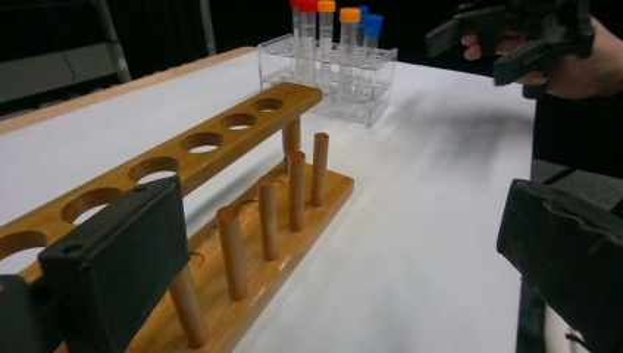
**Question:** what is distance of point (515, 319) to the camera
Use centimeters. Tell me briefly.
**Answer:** From where the picture was taken, point (515, 319) is about 18.2 centimetres away.

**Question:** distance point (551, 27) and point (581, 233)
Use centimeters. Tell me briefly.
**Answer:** The distance from point (551, 27) to point (581, 233) is 28.9 centimetres.

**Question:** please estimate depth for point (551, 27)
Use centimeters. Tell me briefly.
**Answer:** The range from the camera to point (551, 27) is 26.9 centimetres.

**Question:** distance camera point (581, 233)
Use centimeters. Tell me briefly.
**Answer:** The z-distance from the camera to point (581, 233) is 6.4 centimetres.

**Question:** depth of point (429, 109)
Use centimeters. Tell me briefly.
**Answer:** Measured from the camera, point (429, 109) is 42.1 centimetres away.

